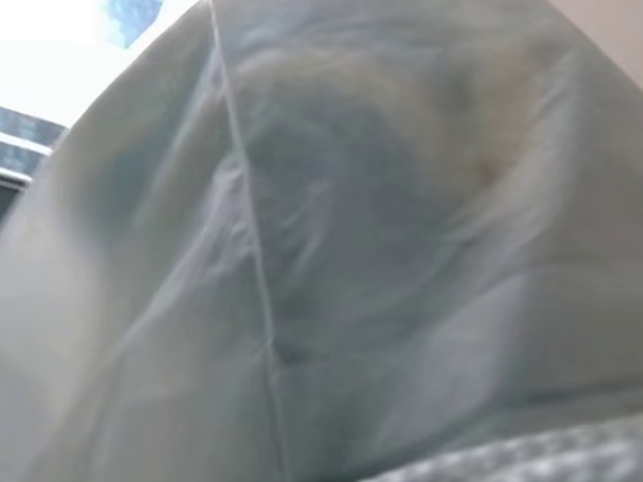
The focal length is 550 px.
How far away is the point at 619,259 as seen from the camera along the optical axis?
0.333ft

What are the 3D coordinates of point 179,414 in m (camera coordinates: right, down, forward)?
(-0.026, 0.032, 0.102)

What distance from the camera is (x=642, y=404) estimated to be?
87 mm

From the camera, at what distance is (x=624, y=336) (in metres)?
0.095

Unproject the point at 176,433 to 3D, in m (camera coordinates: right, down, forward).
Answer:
(-0.026, 0.035, 0.101)

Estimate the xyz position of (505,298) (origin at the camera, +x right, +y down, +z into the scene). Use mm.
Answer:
(33, 10, 98)

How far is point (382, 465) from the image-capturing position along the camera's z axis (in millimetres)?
91

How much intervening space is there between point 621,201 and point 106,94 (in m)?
0.137

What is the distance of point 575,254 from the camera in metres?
0.101

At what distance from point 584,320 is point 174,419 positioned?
7.6cm

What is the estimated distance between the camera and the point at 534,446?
7.8 cm

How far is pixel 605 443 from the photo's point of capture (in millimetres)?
74

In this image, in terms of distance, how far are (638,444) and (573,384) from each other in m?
0.021

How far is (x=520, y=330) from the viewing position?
9.5 centimetres

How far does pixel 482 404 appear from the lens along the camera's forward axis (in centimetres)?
9.3

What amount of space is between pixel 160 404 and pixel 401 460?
4.7cm
